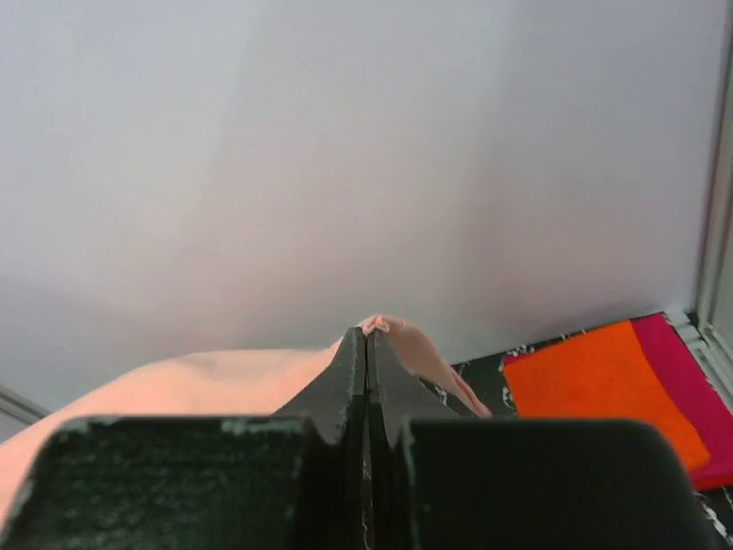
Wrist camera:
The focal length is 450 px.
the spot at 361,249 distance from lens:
613 mm
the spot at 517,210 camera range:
573 mm
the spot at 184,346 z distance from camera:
752 mm
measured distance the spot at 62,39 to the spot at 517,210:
522 mm
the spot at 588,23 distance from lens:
424 mm
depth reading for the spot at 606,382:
587 mm
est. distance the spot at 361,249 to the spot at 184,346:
364 mm
